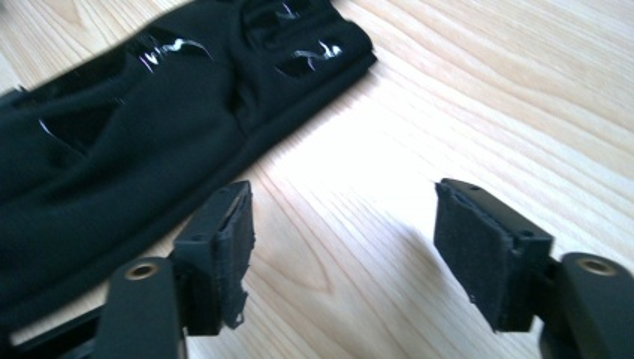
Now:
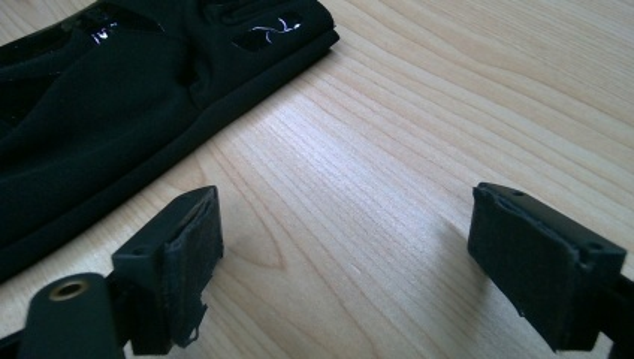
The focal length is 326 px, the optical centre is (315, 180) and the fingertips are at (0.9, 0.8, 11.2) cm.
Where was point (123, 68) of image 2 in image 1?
[175, 96]
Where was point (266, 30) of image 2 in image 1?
[309, 57]
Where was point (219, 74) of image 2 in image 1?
[264, 100]
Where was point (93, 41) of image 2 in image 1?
[146, 68]
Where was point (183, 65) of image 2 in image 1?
[230, 91]
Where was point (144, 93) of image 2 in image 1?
[196, 120]
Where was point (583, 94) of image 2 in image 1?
[624, 119]
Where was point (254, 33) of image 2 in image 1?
[297, 60]
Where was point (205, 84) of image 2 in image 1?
[251, 111]
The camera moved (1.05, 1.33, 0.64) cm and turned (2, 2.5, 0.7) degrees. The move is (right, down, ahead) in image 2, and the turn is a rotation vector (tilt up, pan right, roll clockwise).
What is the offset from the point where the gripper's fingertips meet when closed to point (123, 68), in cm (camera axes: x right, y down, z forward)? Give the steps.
Same point in image 1: (175, 96)
Lens distortion: small
Without the rotation = (175, 96) rotated by (-2, -2.5, -0.7) degrees = (158, 108)
Disparity in y = 108 - 68 = 40 px
Pixels from centre = 108 - 180 = -72 px
Depth = (focal length * move down - pixels from centre * move ahead) / disparity = (326 * 1.33 - (-72) * 0.64) / 40 = (433.58 - (-46.08)) / 40 = 479.66 / 40 = 12.0 cm
Right of the camera ~ -7.2 cm
Down from the camera ~ -4.2 cm
Offset = (right, down, depth) - fingertips = (-7.2, -4.2, 12.0) - (0.9, 0.8, 11.2) = (-8.1, -5.0, 0.8) cm
Between the fingers? no
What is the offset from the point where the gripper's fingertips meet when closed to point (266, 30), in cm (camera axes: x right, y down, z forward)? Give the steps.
Same point in image 1: (309, 57)
Lens distortion: small
Without the rotation = (309, 57) rotated by (-2, -2.5, -0.7) degrees = (293, 70)
Disparity in y = 70 - 30 = 40 px
Pixels from centre = 70 - 180 = -110 px
Depth = (focal length * move down - pixels from centre * move ahead) / disparity = (326 * 1.33 - (-110) * 0.64) / 40 = (433.58 - (-70.4)) / 40 = 503.98 / 40 = 12.6 cm
Right of the camera = (x - centre x) * depth / focal length = (266 - 315) * 12.6 / 326 = -1.9 cm
Down from the camera = (y - centre y) * depth / focal length = (30 - 180) * 12.6 / 326 = -5.8 cm
Offset = (right, down, depth) - fingertips = (-1.9, -5.8, 12.6) - (0.9, 0.8, 11.2) = (-2.8, -6.6, 1.4) cm
Between the fingers? no
